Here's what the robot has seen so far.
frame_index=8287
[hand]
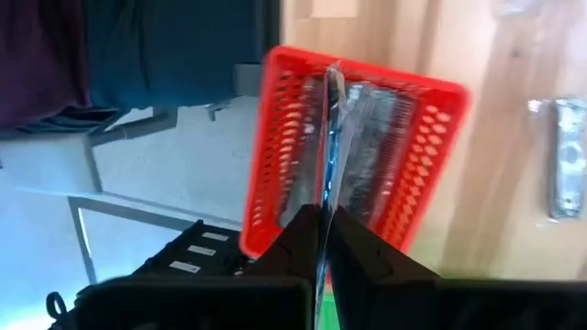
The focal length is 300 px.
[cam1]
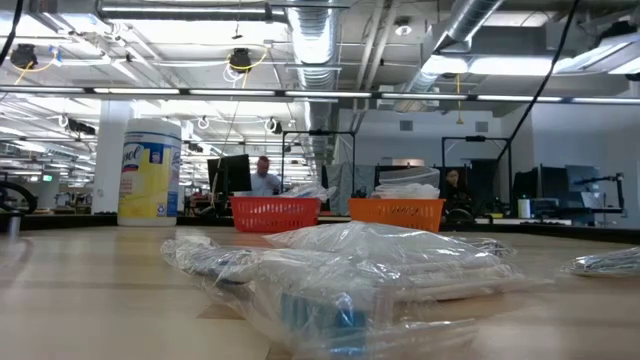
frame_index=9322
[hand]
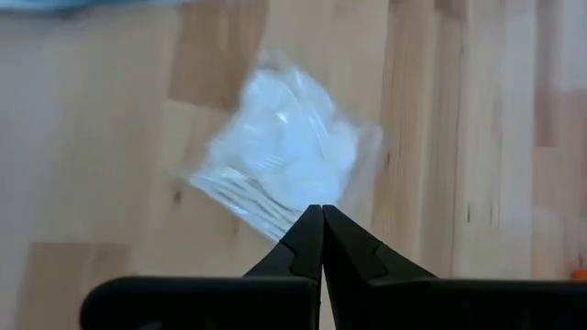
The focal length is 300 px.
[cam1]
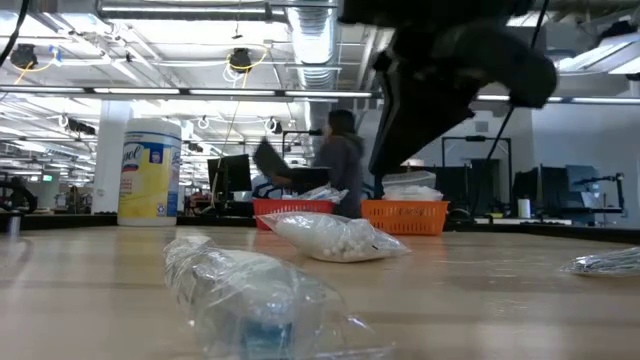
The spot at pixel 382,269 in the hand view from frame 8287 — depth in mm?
Approximately 61 mm.

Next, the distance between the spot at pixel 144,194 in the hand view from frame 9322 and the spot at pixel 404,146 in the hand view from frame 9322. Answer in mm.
Approximately 169 mm.

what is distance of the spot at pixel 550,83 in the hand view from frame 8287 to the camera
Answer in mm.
Approximately 184 mm.

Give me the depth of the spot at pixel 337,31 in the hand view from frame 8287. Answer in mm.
Approximately 212 mm.

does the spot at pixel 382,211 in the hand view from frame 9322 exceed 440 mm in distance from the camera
No.

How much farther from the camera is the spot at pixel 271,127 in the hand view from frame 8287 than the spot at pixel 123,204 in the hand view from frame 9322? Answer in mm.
58 mm.

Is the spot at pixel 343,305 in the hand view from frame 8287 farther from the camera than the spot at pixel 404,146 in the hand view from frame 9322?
No.

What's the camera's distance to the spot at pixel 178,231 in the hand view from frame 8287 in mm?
Approximately 1481 mm.

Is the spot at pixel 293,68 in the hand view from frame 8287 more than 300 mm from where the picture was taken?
No.

